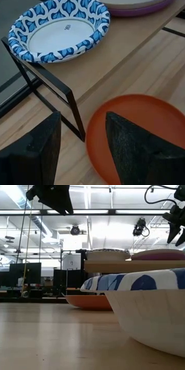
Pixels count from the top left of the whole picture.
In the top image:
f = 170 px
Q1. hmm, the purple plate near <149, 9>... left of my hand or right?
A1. Right.

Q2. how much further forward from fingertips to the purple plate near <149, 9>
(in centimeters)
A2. Looks like 25.0 cm.

